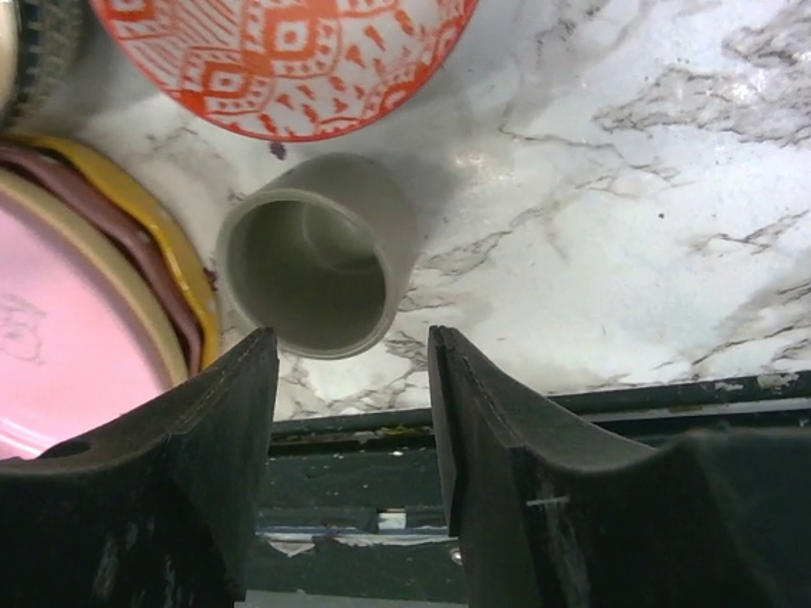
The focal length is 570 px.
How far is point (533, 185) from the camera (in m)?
0.206
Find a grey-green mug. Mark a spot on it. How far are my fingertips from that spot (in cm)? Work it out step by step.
Where the fingertips would meet: at (355, 341), depth ≈ 14.9 cm
Grey-green mug: at (317, 250), depth ≈ 23.5 cm
Forward = object depth − fingertip depth = 23.5 − 14.9 = 8.6 cm
Right of the fingertips ≈ -1.9 cm
Down from the fingertips ≈ -2.7 cm
Total distance = √(forward² + right² + down²) = √(8.6² + (-1.9)² + (-2.7)²) = 9.2 cm
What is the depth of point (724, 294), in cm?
20.5
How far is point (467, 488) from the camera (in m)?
0.100
